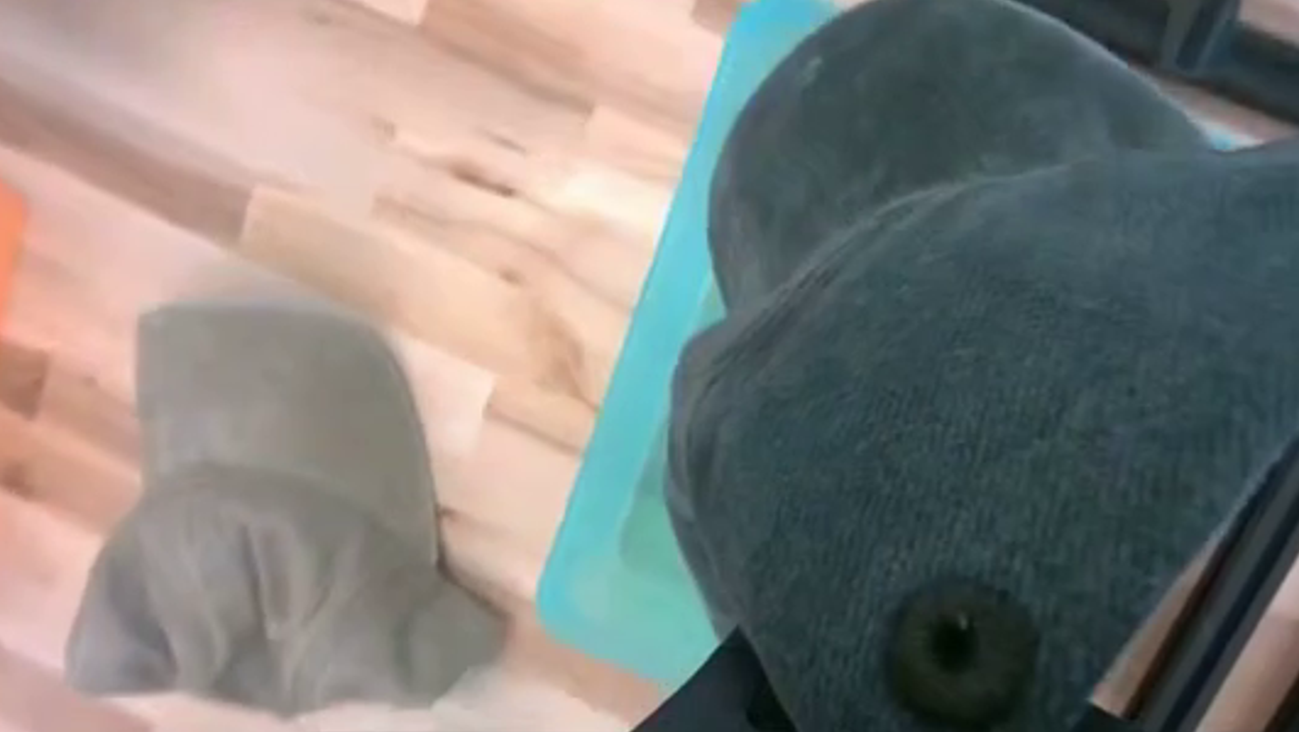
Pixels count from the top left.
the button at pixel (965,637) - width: 1.1 cm
